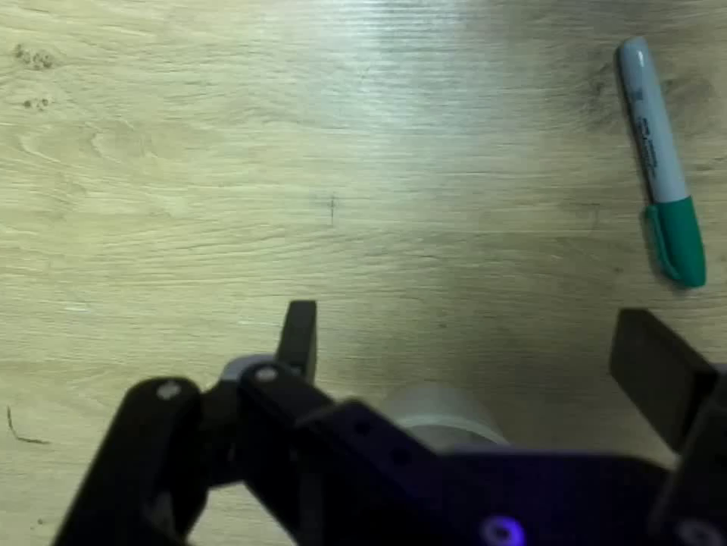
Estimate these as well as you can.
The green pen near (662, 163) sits 29.2 centimeters from the camera.
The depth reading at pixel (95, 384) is 38.1 centimeters.
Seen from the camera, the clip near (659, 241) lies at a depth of 30.7 centimeters.
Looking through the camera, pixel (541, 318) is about 33.6 centimeters away.
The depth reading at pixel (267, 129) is 32.5 centimeters.
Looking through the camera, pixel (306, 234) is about 33.8 centimeters away.
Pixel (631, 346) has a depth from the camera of 15.1 centimeters.
